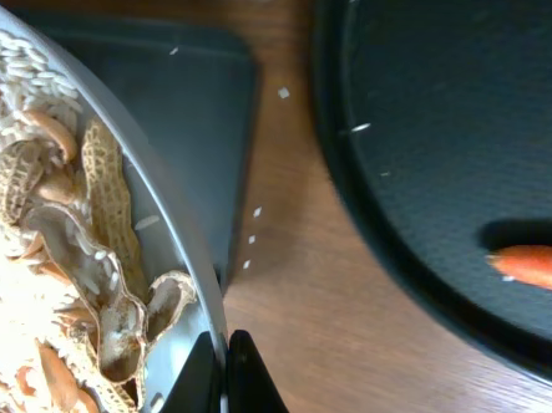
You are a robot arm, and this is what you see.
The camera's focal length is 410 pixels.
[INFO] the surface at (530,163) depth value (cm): 22.2
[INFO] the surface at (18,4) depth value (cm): 28.7
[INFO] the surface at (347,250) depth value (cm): 26.4
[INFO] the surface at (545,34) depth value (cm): 20.8
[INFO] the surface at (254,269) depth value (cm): 28.5
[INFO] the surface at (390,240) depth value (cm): 24.9
